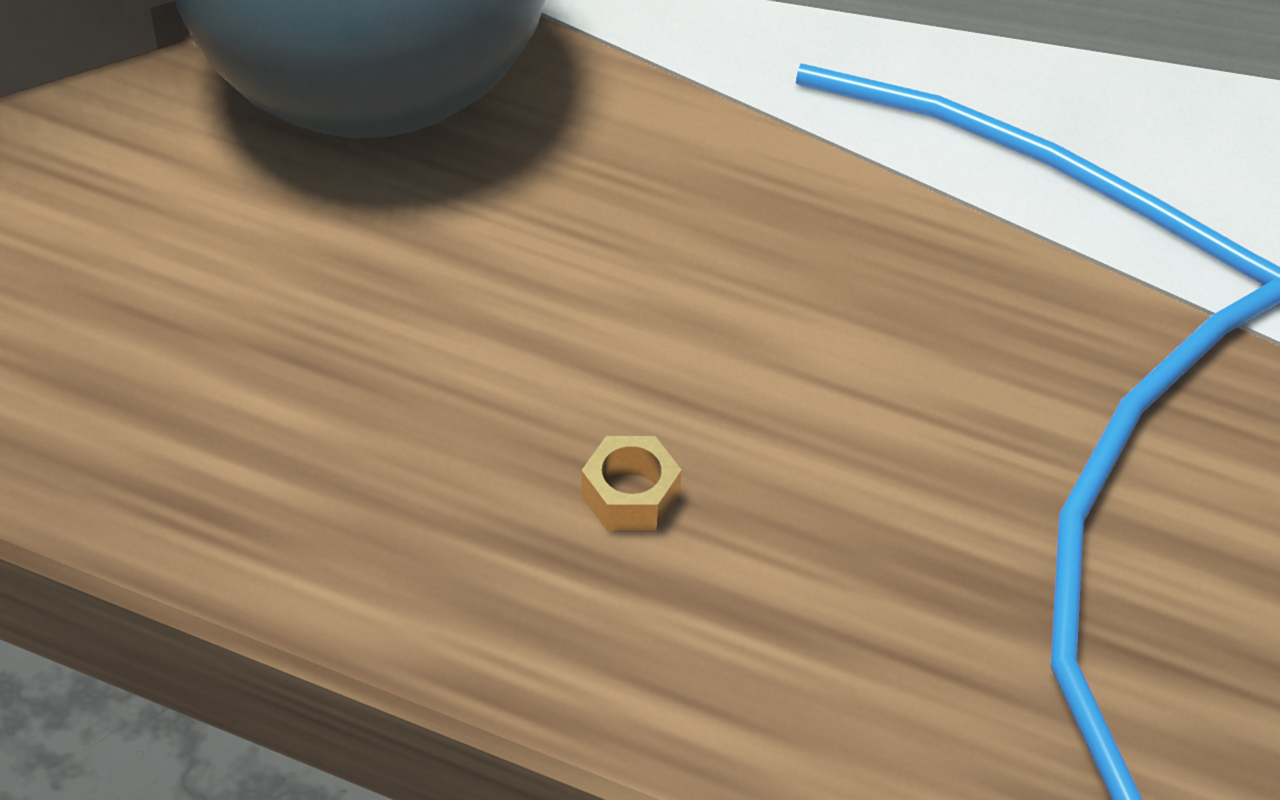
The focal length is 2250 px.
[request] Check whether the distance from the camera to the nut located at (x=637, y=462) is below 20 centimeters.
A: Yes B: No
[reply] B: No
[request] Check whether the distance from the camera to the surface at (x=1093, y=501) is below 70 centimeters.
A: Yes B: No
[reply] A: Yes
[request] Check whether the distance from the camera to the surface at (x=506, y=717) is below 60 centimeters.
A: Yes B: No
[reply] A: Yes
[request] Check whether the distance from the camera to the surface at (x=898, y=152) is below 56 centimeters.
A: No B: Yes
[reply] B: Yes
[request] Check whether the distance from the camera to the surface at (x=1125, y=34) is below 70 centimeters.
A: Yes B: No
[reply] A: Yes
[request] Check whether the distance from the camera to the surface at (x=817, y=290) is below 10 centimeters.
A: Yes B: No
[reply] B: No
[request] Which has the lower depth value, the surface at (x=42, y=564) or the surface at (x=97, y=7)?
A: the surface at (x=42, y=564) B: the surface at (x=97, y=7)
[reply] A: the surface at (x=42, y=564)
